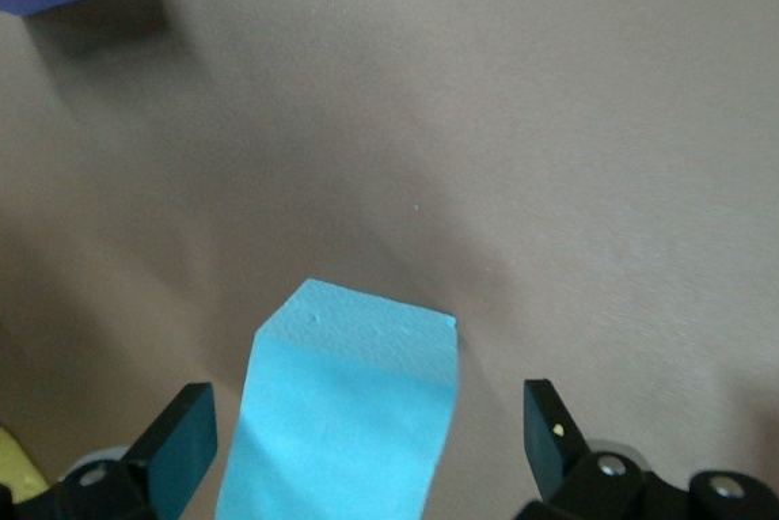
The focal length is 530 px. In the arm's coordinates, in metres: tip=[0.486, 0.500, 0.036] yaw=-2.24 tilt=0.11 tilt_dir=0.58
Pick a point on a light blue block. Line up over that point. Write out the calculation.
Light blue block: pixel (349, 398)
Spot straight below the gripper: (370, 387)
Gap right in the image ~ -0.001 m
Gap up in the image ~ 0.008 m (as if seen from straight overhead; perspective puts the point's pixel below the landing spot)
Image right, in the arm's axes = (cos(yaw), sin(yaw)) = (cos(-2.24), sin(-2.24)) = (-0.620, -0.784)
Image up, in the arm's axes = (-sin(yaw), cos(yaw)) = (0.784, -0.620)
Move = gap right * image right + gap up * image up = -0.001 * (-0.620, -0.784) + 0.008 * (0.784, -0.620) = (0.007, -0.004) m
Goal = tip + move = (0.486, 0.500) + (0.007, -0.004) = (0.493, 0.496) m
Distance to move = sqrt(0.007**2 + (-0.004)**2) = 0.008 m
Lined up before the move (within 0.02 m)? 0.008 < 0.02, so yes
